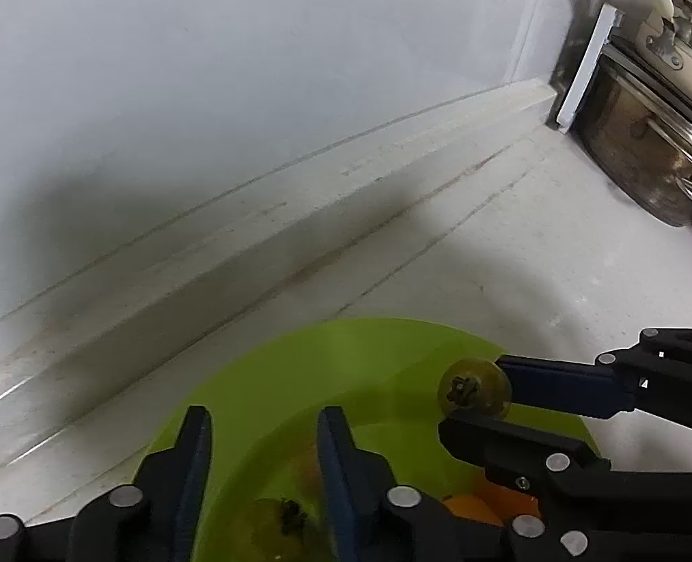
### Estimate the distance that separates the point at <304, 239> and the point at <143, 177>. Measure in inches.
3.7 inches

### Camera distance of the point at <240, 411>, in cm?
15.6 centimeters

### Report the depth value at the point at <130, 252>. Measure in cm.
14.2 centimeters

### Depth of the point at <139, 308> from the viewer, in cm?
14.7 centimeters

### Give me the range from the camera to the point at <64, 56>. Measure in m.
0.079 meters

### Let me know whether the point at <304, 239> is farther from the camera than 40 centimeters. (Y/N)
N

